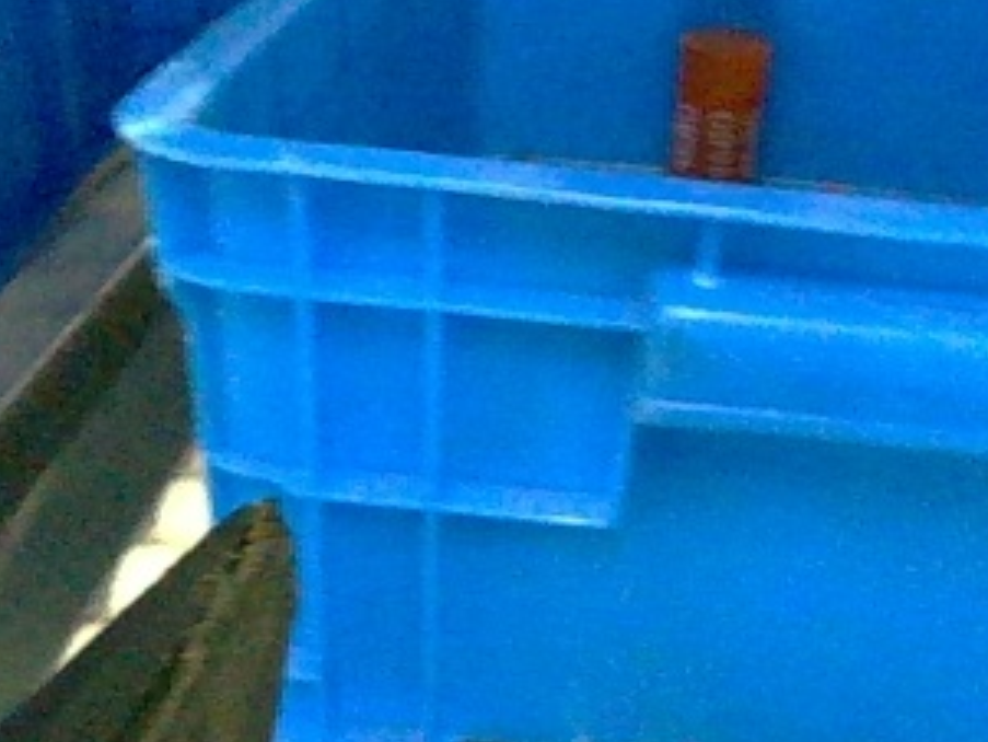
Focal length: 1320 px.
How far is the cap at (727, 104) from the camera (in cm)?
63.7
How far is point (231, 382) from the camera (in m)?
0.28
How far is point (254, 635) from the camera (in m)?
0.09
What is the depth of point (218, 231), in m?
0.26
